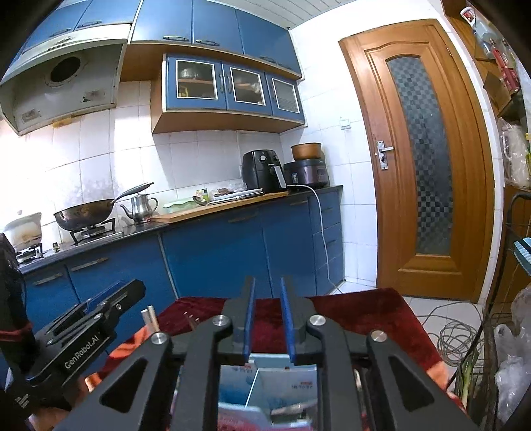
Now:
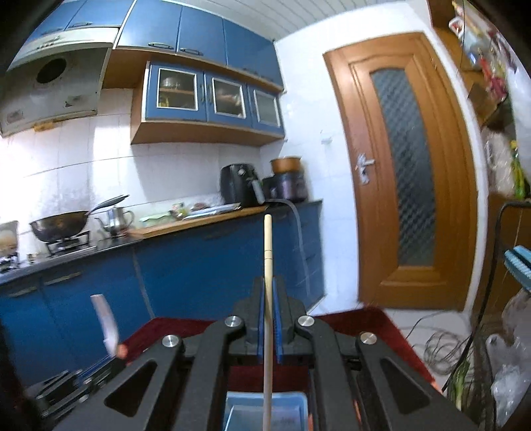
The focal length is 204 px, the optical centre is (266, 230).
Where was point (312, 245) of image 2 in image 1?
[333, 230]
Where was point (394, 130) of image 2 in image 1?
[412, 117]
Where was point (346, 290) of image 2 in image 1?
[365, 276]
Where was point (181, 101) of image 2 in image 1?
[201, 91]
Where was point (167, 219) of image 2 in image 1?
[191, 205]
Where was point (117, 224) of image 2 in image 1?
[141, 211]
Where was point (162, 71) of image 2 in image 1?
[179, 63]
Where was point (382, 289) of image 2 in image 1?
[399, 276]
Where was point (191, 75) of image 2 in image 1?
[209, 65]
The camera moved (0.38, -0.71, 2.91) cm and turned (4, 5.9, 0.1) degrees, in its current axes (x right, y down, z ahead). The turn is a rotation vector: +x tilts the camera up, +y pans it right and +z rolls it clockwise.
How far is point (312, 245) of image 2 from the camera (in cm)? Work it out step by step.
Same point in image 1: (333, 230)
Lens distortion: small
With the camera's turn undone = (333, 230) rotated by (-4, -5.9, -0.1) degrees = (311, 244)
Shift in x = 311 - 312 = -1 px, too small to triangulate
Depth ≈ 140.4 cm
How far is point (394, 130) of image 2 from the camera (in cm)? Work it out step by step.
Same point in image 1: (412, 117)
Lens distortion: too large to triangulate
Depth ≈ 93.7 cm
